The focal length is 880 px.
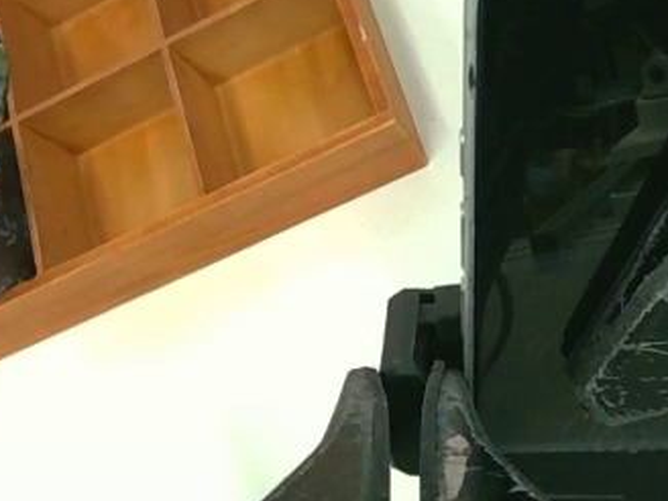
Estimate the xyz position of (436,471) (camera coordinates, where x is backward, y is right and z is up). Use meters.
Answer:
(-0.098, 0.012, -0.025)

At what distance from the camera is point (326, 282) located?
40.4 cm

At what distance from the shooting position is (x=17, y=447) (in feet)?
1.456

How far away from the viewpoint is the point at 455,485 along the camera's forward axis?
0.305 feet

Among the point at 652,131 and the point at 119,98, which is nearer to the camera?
the point at 652,131

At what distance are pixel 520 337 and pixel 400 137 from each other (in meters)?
0.244

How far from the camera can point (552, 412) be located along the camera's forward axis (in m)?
0.148

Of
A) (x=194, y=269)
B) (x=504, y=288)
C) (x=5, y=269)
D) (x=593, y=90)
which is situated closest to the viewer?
(x=593, y=90)

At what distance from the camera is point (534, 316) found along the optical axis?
13.1 centimetres

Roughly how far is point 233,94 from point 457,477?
37.4cm

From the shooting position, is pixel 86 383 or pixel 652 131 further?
pixel 86 383

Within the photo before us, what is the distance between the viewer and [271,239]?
0.422m

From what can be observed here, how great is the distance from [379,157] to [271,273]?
0.258ft

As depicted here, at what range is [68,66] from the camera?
49.6 cm

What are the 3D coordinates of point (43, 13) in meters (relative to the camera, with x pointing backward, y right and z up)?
(-0.496, -0.155, 0.127)

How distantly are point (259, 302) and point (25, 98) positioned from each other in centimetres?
15.7

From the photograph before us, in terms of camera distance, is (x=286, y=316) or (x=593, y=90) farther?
(x=286, y=316)

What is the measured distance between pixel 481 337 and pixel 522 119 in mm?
43

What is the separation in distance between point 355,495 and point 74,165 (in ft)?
1.323

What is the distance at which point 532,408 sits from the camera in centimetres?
14.8

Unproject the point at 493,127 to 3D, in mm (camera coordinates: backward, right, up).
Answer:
(-105, 19, 15)

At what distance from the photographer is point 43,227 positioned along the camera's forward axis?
1.374 ft

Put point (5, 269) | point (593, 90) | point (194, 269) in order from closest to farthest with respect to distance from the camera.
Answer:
point (593, 90)
point (5, 269)
point (194, 269)
